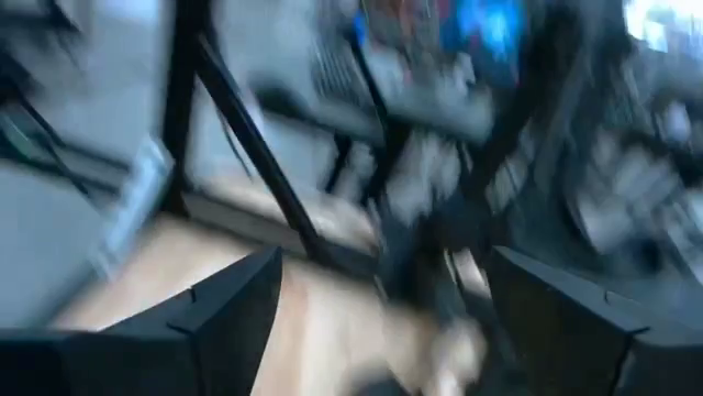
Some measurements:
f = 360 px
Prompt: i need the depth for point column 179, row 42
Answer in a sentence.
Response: The camera is separated from point column 179, row 42 by 361mm.

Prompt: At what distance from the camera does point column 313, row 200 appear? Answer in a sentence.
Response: Seen from the camera, point column 313, row 200 lies at a depth of 623mm.

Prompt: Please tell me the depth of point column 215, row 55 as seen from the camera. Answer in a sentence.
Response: From the viewpoint of this photo, point column 215, row 55 is 372mm away.

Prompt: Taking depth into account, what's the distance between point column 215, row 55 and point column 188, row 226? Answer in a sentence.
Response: Going straight from point column 215, row 55 to point column 188, row 226 covers 228mm.

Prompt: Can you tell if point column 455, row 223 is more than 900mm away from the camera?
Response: no

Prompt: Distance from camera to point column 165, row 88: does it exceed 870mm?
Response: no

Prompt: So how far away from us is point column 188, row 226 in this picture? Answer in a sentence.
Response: The camera depth at point column 188, row 226 is 479mm.

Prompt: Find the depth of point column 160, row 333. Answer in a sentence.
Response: Relative to the camera, point column 160, row 333 sits at a depth of 57mm.

